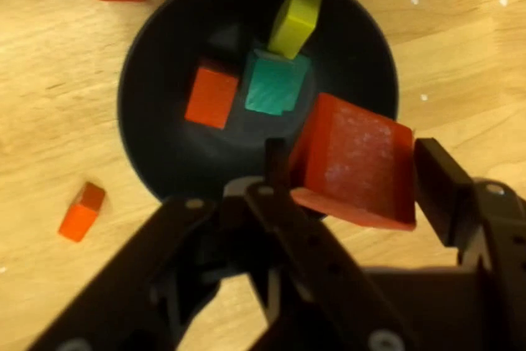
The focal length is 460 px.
the red block at (352, 165) width, estimated (mm) = 44
the red block at (352, 165) distance from viewpoint (mm) = 158
depth reading for the black bowl (mm) = 305
